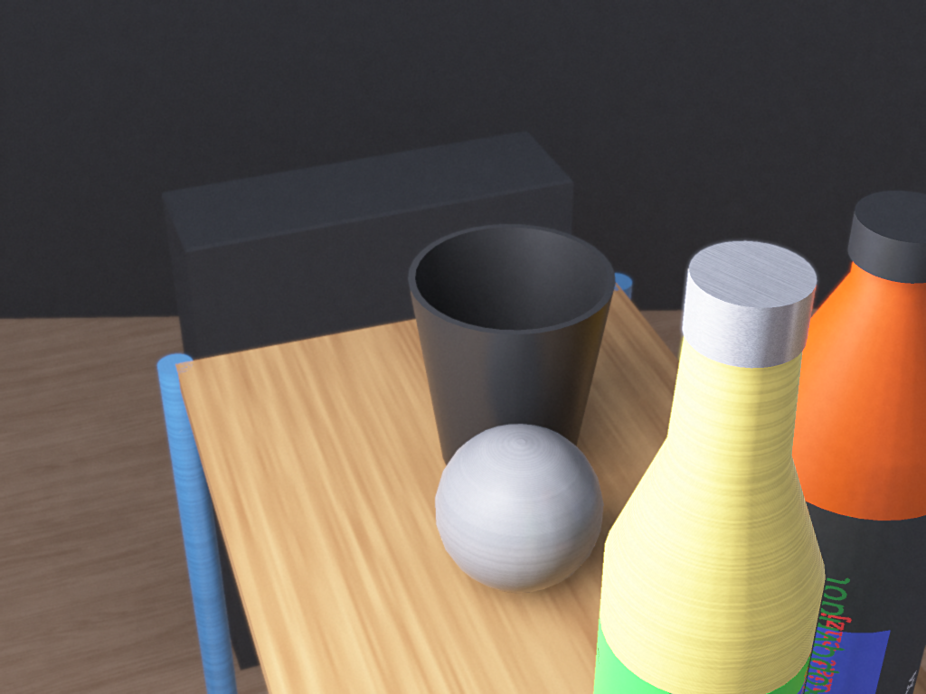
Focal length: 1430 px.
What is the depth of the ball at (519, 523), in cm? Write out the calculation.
Actual span ≈ 6.5 cm
Opposite edges: (519, 424), (519, 592)
Span in pixels = 592 - 424 = 168 px
Distance from the camera = focal length · actual span / span in pixels = 1430 · 6.5 / 168 = 55.3 cm
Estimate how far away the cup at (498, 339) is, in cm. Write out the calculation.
Actual span ≈ 7.7 cm
Opposite edges: (422, 351), (605, 324)
Span in pixels = √((605 - 422)² + (351 - 324)²) = 185 px
Distance from the camera = focal length · actual span / span in pixels = 1430 · 7.7 / 185 = 59.5 cm
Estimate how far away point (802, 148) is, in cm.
318.4
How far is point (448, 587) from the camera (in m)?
0.579
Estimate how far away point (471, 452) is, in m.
0.554
